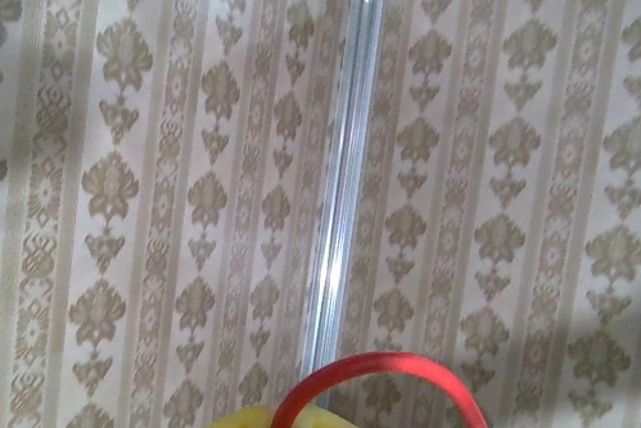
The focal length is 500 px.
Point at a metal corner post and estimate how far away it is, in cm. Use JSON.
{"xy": [343, 172], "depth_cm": 83.0}
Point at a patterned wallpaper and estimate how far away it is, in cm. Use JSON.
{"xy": [515, 258], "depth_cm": 69.1}
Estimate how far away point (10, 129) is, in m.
0.431
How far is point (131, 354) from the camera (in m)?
0.572
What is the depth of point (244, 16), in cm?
63.2
